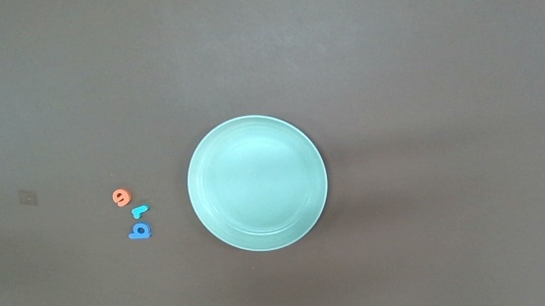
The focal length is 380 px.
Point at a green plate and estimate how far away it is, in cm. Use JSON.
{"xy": [257, 183], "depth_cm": 55.9}
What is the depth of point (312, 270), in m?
0.595
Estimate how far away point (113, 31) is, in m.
0.514
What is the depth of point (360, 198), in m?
0.560
